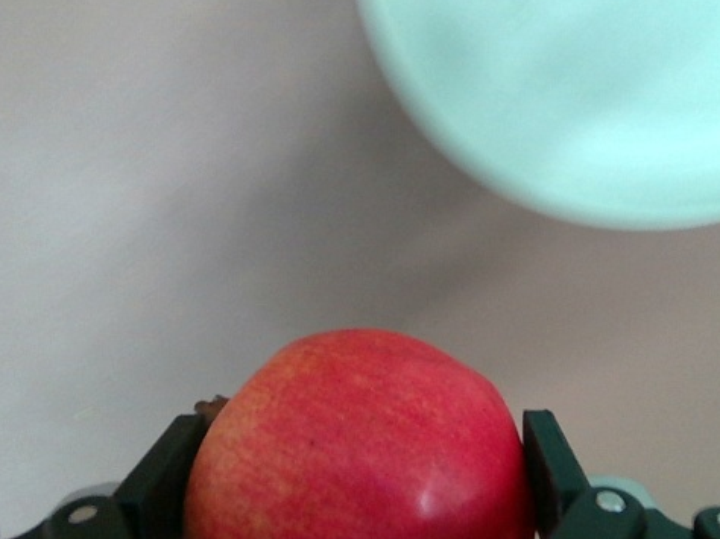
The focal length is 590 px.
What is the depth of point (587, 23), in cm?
22.0
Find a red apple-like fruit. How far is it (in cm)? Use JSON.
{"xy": [365, 457], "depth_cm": 11.4}
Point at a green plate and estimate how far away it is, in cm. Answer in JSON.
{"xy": [635, 35], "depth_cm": 22.0}
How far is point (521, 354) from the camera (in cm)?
30.4
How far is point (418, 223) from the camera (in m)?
0.272
